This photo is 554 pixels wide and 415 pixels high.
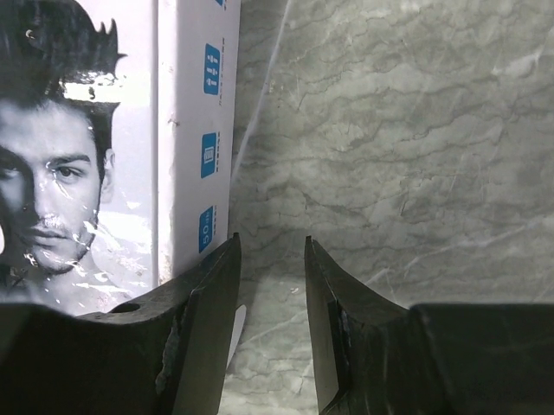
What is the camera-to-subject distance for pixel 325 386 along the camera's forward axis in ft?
0.268

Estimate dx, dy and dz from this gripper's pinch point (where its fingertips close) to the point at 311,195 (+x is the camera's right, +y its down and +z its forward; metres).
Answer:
(0.018, -0.023, 0.007)

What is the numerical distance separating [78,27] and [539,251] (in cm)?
19.0

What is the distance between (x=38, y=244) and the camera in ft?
0.376

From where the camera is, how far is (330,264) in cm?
11.2

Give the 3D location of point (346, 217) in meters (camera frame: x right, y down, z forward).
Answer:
(0.029, 0.005, 0.156)

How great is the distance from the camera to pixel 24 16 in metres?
0.095

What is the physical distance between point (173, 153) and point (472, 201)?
0.404ft

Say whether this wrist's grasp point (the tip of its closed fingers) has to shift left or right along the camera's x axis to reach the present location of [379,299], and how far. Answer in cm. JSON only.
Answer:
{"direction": "right", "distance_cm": 2.9}

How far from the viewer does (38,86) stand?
100 millimetres

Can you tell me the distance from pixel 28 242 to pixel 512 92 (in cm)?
18.7

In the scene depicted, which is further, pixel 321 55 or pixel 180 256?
pixel 321 55

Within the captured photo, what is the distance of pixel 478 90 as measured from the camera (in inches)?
5.30

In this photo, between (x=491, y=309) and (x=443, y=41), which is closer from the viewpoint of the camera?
(x=491, y=309)

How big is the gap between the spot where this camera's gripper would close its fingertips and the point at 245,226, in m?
0.023

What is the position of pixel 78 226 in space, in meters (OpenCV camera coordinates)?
(-0.067, 0.007, 0.110)

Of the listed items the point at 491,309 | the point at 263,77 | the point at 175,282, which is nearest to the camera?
the point at 491,309

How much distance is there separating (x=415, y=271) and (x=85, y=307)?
13.7cm

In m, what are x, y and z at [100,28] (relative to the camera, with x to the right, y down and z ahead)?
(-0.050, -0.049, 0.093)

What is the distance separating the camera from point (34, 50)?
9.7cm

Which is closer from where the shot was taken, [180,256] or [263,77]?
[180,256]

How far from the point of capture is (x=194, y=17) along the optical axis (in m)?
0.102

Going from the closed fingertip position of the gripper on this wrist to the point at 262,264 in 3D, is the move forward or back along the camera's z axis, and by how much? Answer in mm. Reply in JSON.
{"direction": "forward", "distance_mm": 20}

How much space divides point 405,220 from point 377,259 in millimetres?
23

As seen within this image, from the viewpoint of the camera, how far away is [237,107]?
0.152 meters

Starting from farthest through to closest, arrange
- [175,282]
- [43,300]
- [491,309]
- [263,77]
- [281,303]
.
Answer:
[281,303]
[263,77]
[43,300]
[175,282]
[491,309]

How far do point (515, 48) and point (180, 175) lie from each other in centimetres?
13.3
